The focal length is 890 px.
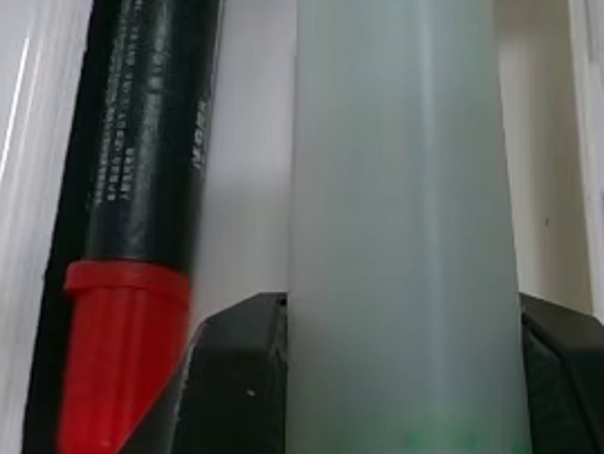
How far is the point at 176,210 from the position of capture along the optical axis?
0.14 meters

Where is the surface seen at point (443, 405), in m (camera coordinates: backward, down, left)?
(-0.078, 0.016, -0.013)

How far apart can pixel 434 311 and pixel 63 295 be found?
0.244 feet

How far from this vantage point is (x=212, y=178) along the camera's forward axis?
0.16 metres

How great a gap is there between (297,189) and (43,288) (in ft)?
0.20

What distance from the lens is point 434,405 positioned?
0.258 ft

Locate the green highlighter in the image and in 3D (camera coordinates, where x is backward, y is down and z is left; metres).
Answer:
(400, 392), at (-0.081, 0.015, -0.009)

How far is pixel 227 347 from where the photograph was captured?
0.08m

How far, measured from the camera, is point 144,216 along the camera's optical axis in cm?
13.8

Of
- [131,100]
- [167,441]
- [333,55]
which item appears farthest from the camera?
[131,100]

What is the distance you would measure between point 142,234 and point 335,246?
0.175ft

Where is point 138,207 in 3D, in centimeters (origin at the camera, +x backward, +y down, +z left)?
(-13.8, -0.3, 2.5)

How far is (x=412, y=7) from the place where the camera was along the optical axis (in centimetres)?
10.3

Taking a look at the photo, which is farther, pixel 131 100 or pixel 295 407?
pixel 131 100

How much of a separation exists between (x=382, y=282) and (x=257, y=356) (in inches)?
0.68

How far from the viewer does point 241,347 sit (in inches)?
3.03

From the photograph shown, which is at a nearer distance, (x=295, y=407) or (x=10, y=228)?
(x=295, y=407)

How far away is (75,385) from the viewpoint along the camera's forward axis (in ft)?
0.43
